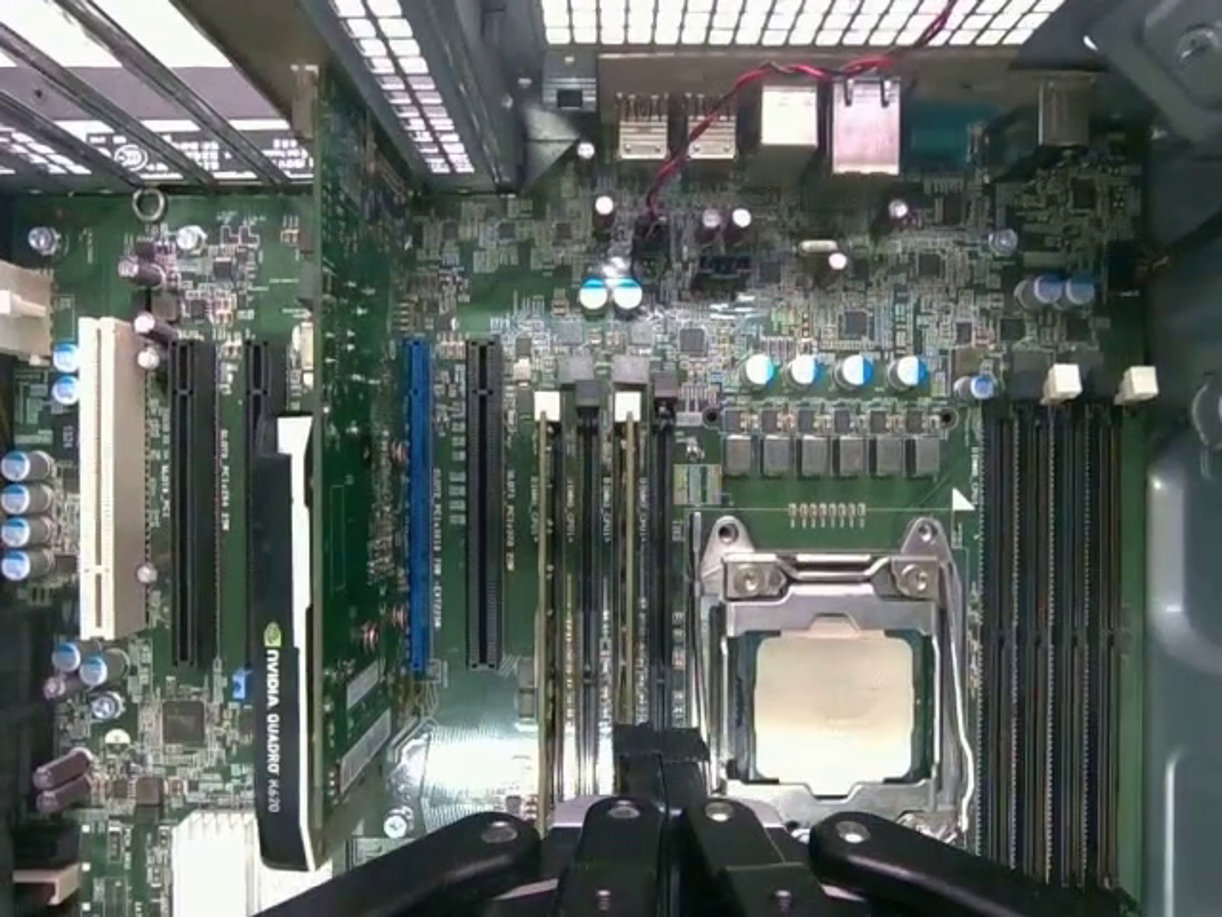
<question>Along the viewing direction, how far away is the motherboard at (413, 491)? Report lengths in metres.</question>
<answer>0.204 metres</answer>
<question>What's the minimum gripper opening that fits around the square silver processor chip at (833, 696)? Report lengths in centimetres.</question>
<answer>4.4 centimetres</answer>
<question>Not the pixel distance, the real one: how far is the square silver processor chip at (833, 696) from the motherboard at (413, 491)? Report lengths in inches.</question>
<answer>5.0 inches</answer>
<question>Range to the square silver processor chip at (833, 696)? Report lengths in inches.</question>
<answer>8.1 inches</answer>
